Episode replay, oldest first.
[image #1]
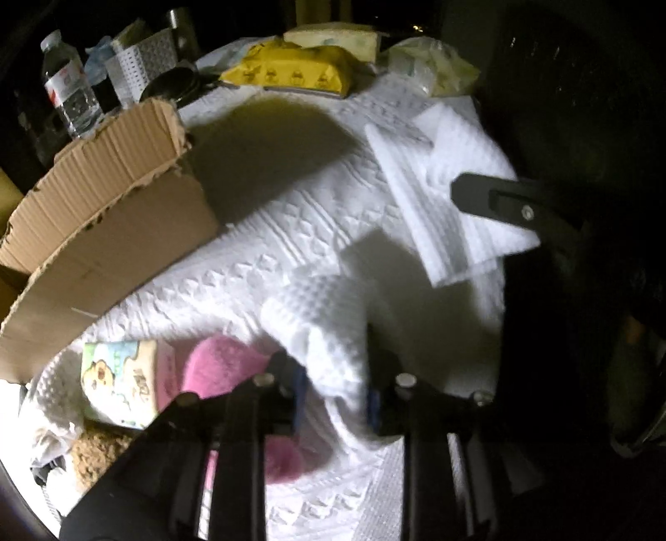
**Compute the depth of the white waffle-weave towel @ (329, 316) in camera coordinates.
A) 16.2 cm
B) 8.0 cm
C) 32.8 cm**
B

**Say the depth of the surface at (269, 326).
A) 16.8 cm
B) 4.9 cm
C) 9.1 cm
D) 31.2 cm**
C

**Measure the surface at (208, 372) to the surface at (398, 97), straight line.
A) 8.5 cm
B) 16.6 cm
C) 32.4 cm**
C

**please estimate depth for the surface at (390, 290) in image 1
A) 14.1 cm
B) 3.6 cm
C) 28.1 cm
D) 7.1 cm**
A

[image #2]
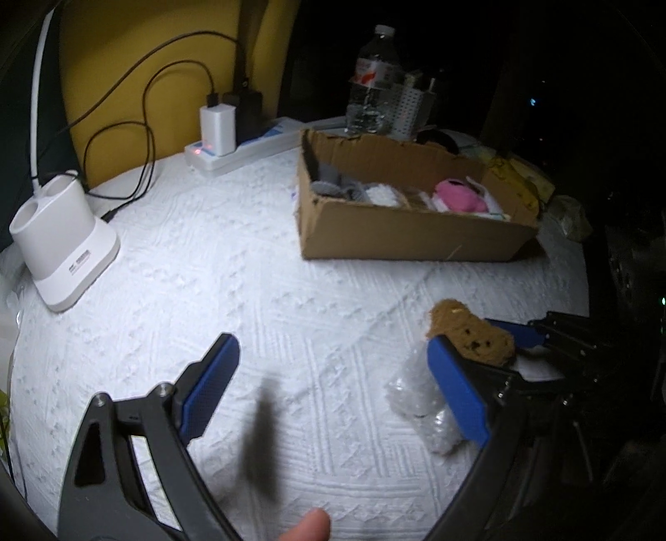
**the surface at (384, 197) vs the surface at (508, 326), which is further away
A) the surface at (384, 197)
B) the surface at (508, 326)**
A

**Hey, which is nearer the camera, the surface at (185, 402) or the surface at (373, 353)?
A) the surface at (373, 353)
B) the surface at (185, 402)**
B

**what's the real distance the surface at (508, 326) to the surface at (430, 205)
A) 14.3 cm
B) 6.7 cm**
A

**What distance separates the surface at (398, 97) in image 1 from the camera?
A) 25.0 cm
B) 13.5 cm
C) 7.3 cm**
A

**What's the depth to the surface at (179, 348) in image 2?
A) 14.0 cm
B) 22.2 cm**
A

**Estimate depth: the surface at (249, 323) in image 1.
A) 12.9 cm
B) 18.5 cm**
A

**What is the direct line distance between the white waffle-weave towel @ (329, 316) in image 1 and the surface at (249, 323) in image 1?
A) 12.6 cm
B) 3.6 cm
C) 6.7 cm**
C

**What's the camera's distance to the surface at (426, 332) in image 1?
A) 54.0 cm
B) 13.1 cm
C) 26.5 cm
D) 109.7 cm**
B

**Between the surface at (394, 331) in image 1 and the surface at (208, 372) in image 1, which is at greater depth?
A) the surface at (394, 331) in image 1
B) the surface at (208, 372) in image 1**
A

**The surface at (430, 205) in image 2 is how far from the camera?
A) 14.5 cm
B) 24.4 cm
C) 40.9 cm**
B

